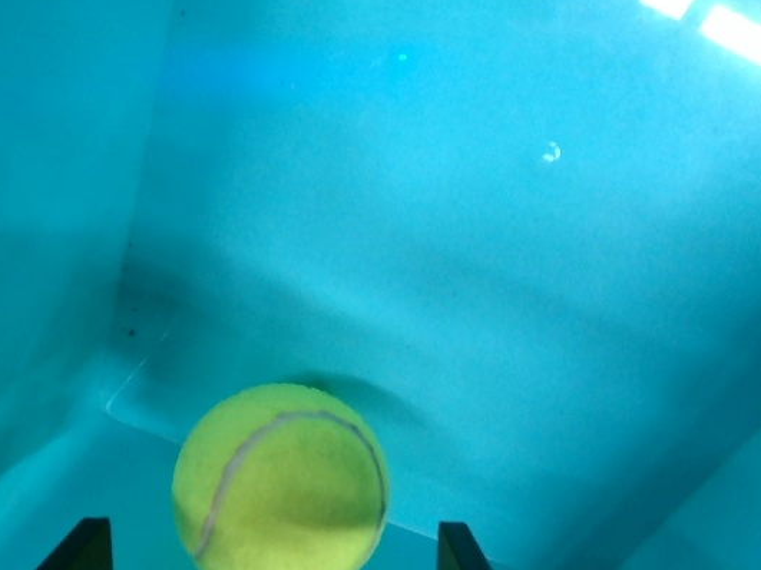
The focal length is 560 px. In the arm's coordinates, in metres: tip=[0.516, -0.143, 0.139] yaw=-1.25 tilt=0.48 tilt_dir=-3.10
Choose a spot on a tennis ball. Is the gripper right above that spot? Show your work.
Tennis ball: at (278, 493)
Spot straight below the gripper: (280, 527)
Gap right in the picture ≈ -0.002 m
Gap up in the picture ≈ 0.008 m
Picture right, in the arm's axes = (cos(yaw), sin(yaw)) = (cos(-1.25), sin(-1.25)) = (0.315, -0.949)
Picture up, in the arm's axes = (-sin(yaw), cos(yaw)) = (0.949, 0.315)
Move = gap right × picture right + gap up × picture up = -0.002 × (0.315, -0.949) + 0.008 × (0.949, 0.315) = (0.007, 0.004) m
Target = tip + move = (0.516, -0.143) + (0.007, 0.004) = (0.523, -0.139) m
Length of the move = √(0.007² + 0.004²) = 0.008 m
Lined up (within 0.02 m)? 0.008 < 0.02, so yes
